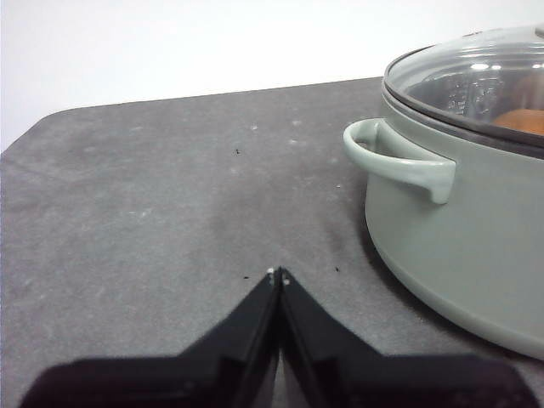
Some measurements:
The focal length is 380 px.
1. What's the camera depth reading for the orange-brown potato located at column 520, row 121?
28.8 cm.
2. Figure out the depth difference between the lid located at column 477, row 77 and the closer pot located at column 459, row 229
11.7 cm.
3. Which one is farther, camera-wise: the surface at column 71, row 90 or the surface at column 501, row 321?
The surface at column 71, row 90.
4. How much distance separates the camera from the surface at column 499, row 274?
19.9 cm.
